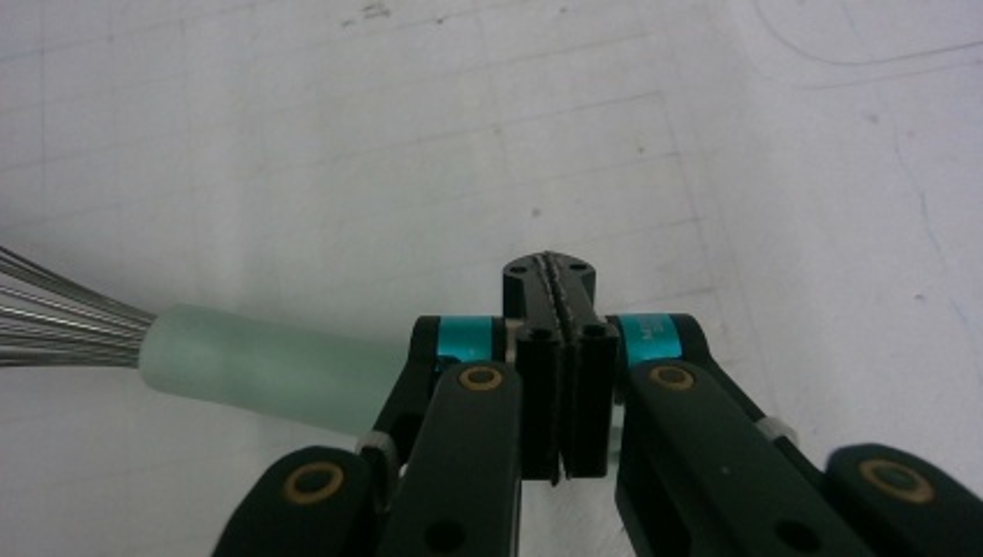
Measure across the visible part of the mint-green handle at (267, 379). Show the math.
True size ≈ 2.3 cm
Edges: (261, 411), (278, 327)
Size in pixels = √((278 - 261)² + (411 - 327)²) = 86 px
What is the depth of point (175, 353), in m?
0.135
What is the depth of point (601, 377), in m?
0.077
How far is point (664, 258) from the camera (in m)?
0.137
